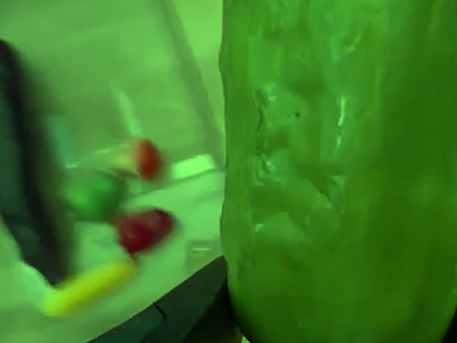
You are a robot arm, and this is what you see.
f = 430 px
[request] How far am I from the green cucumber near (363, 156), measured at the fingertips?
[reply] 0.052 meters.
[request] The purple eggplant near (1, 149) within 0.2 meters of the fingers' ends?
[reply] No.
